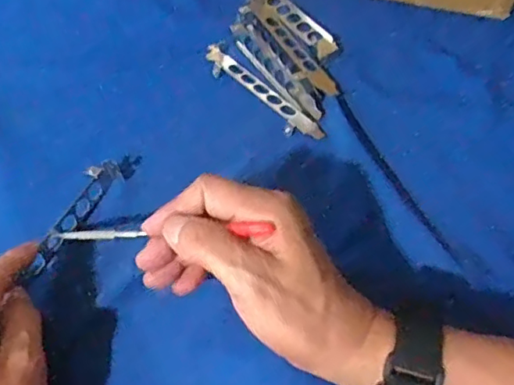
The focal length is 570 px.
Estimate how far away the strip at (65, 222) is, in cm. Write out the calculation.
Edge pixels: (115, 161), (18, 281)
Actual size ≈ 10.9 cm
Apparent size = √((115 − 18)² + (281 − 161)²) = 154 px
Distance from the camera = focal length × actual size / apparent size = 570 × 10.9 / 154 = 40.3 cm
